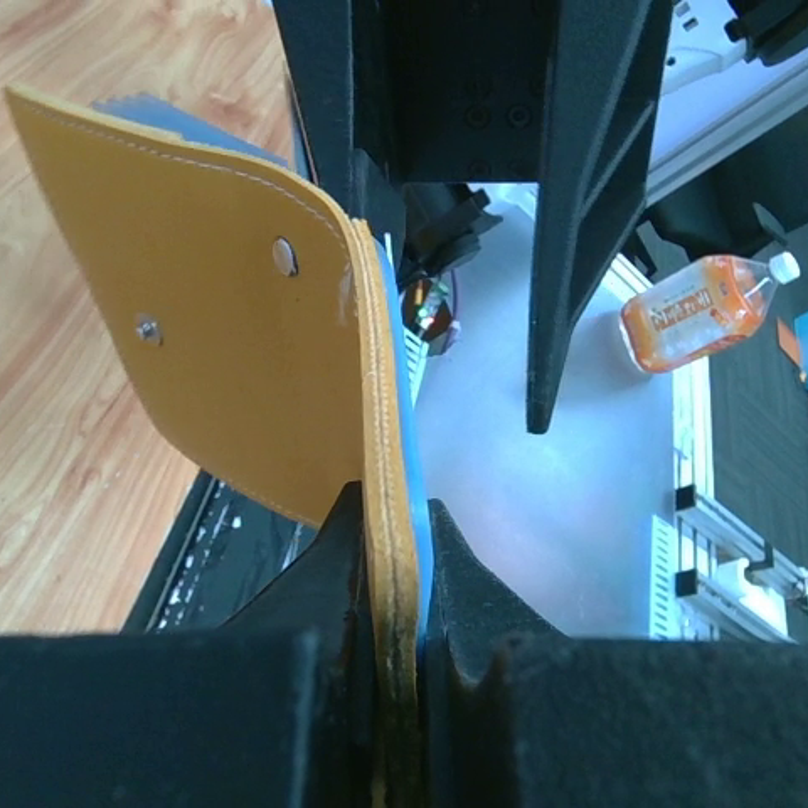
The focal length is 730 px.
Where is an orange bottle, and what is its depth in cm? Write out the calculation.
Location: (701, 312)
Edges: (692, 265), (731, 343)
Span in the image = √((731 − 692)² + (343 − 265)²) = 87 px
Actual span ≈ 10.0 cm
Depth = focal length × actual span ÷ span in the image = 730 × 10.0 ÷ 87 = 83.9 cm
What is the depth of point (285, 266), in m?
0.134
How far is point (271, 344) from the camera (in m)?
0.149
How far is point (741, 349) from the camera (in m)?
3.465
